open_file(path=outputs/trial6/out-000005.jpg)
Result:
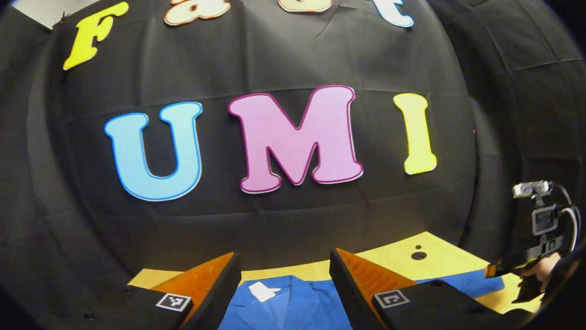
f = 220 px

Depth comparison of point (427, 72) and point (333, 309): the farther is point (427, 72).
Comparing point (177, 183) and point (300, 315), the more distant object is point (177, 183).
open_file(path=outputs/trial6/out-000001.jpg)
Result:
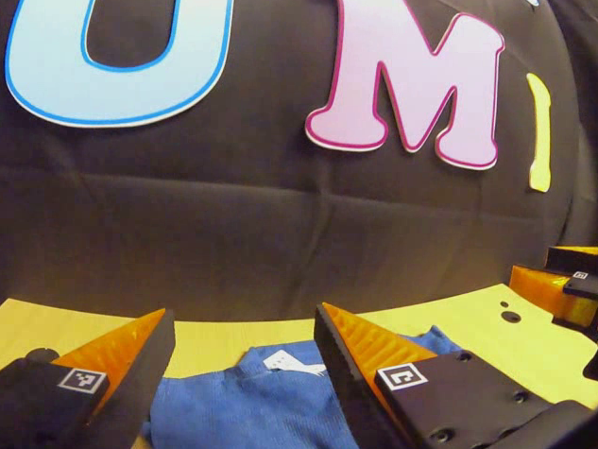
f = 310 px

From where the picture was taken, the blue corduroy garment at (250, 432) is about 24 centimeters away.
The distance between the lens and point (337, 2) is 29 centimeters.
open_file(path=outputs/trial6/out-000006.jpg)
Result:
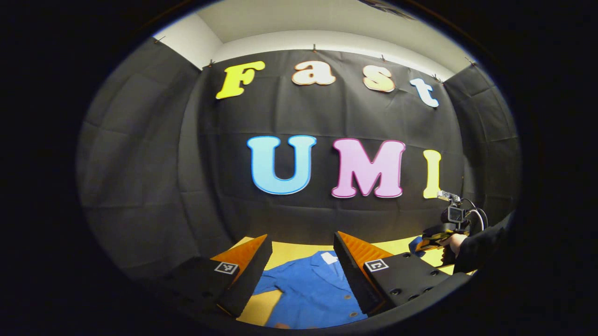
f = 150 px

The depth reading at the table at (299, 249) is 66 centimeters.
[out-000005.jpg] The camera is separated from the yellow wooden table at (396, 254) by 62 centimeters.
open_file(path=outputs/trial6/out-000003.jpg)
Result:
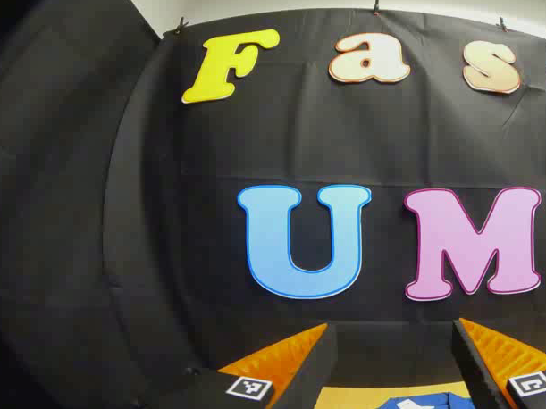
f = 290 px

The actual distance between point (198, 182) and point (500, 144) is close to 84 centimeters.
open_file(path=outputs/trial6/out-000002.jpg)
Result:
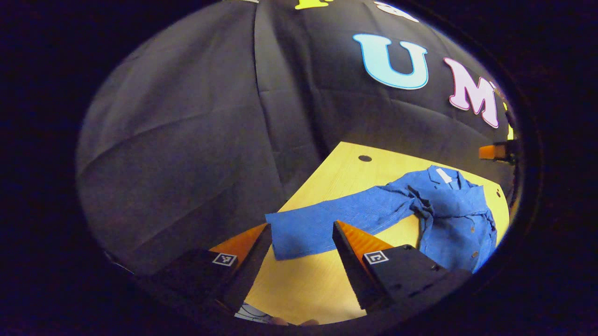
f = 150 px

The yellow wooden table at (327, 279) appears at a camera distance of 17 centimeters.
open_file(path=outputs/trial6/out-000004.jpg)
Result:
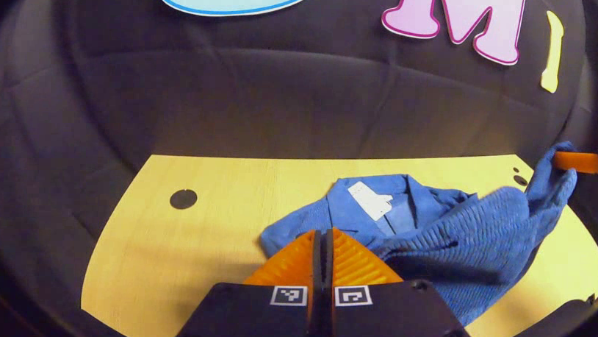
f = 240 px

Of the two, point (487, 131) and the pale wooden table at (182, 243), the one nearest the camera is the pale wooden table at (182, 243).
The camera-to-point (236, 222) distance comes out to 38 centimeters.
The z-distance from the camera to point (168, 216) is 38 centimeters.
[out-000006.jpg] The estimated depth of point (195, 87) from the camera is 67 centimeters.
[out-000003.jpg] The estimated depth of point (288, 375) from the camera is 9 centimeters.
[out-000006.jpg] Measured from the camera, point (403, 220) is 64 centimeters away.
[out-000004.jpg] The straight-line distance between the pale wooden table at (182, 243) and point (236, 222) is 11 centimeters.
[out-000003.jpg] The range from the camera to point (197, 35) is 91 centimeters.
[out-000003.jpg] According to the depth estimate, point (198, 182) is 81 centimeters from the camera.
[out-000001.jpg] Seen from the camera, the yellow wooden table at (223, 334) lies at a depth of 44 centimeters.
